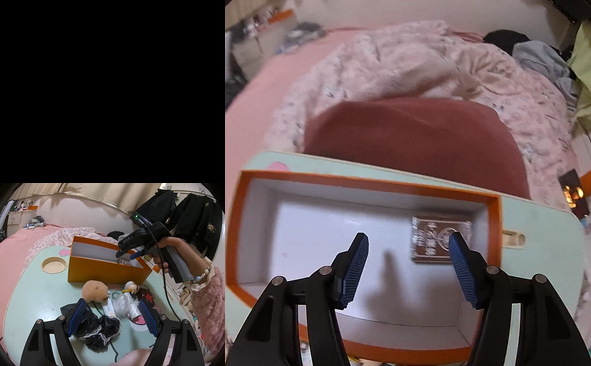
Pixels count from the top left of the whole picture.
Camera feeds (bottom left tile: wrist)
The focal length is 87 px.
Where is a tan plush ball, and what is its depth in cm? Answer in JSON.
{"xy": [95, 291], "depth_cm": 15.6}
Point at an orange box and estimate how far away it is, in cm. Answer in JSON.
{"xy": [104, 270], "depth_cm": 20.5}
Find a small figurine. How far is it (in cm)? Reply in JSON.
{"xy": [132, 287], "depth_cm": 21.0}
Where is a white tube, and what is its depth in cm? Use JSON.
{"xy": [108, 307], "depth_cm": 16.6}
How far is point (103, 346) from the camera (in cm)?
9.7
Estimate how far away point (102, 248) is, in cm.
30.8
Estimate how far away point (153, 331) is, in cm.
6.0
